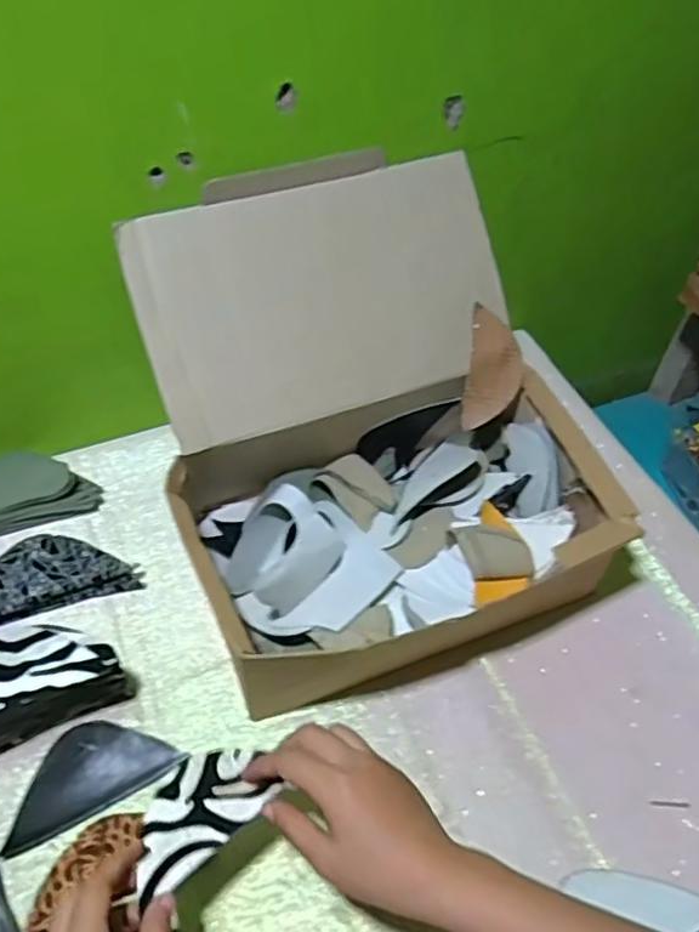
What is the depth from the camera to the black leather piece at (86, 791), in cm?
52.7
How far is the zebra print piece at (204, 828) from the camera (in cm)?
43.5
